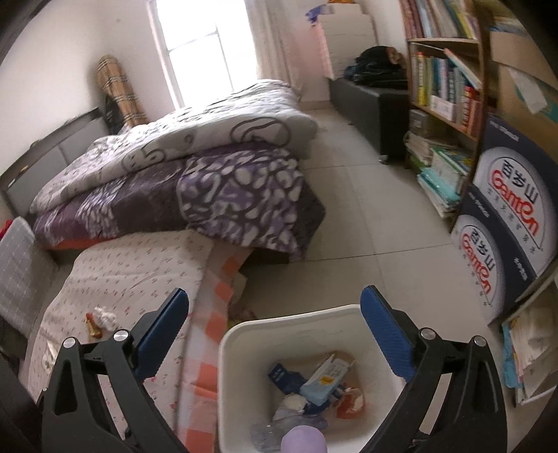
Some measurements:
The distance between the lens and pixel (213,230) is 49.2 cm.
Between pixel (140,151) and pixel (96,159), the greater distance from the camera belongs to pixel (96,159).
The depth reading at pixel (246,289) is 63.9 cm.
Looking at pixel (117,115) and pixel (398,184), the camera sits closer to pixel (398,184).
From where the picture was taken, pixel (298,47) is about 159.6 cm away.
